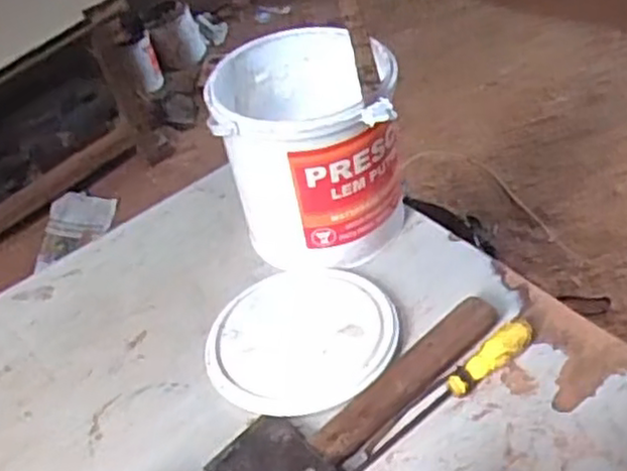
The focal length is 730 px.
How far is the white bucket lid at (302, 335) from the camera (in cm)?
68.6
